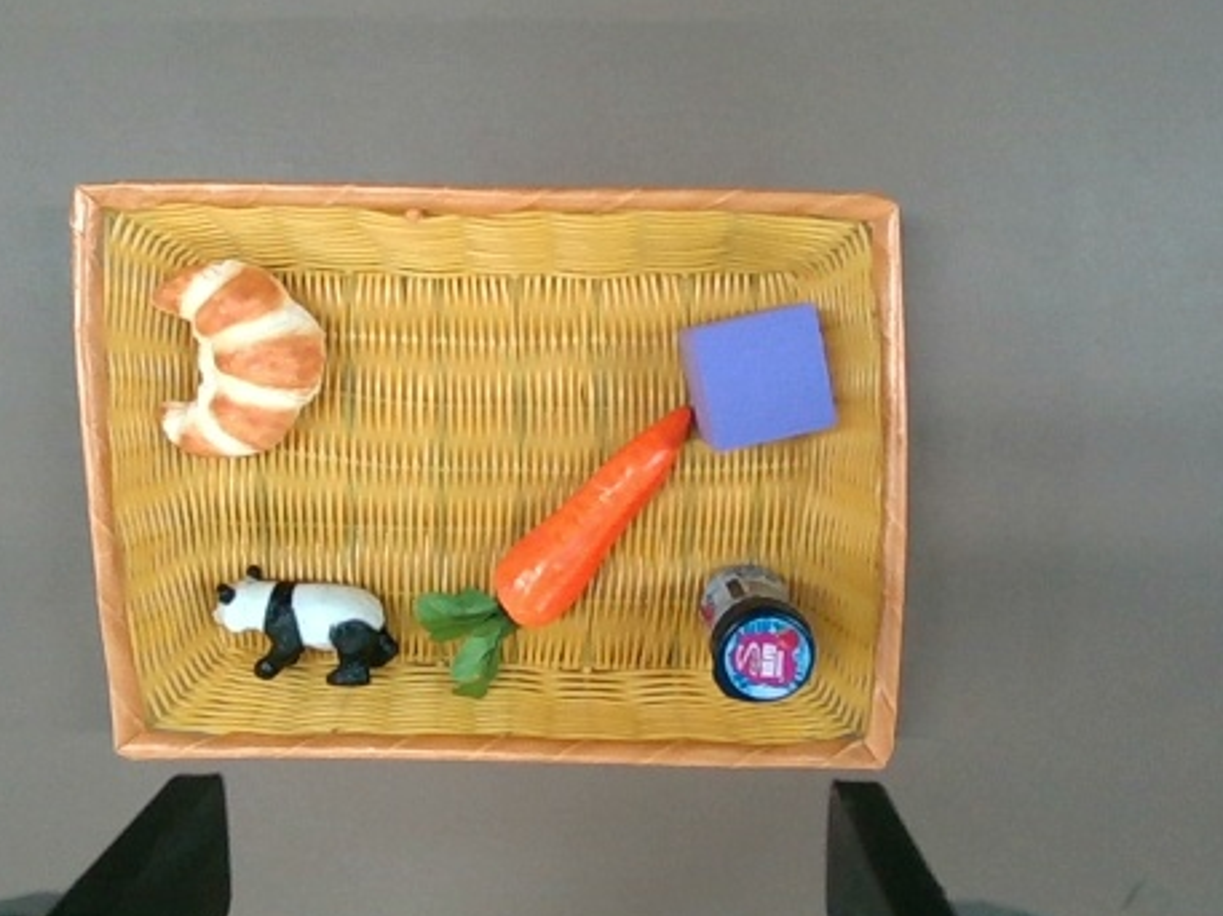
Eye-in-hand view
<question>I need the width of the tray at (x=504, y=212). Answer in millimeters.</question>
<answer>279 mm</answer>
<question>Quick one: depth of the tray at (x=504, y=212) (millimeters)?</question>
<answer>496 mm</answer>
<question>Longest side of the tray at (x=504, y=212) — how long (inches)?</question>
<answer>15.7 in</answer>
